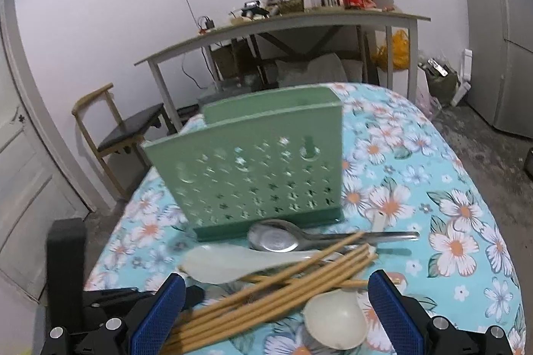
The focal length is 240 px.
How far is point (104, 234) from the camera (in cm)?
113.6
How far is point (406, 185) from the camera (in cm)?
27.8
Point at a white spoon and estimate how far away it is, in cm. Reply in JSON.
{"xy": [216, 263], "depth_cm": 24.9}
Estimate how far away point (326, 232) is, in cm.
26.2
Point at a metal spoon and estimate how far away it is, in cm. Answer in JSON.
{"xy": [267, 235], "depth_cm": 26.0}
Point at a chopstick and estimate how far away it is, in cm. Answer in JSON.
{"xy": [248, 319], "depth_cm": 19.5}
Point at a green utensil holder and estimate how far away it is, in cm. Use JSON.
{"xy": [267, 155], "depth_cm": 20.7}
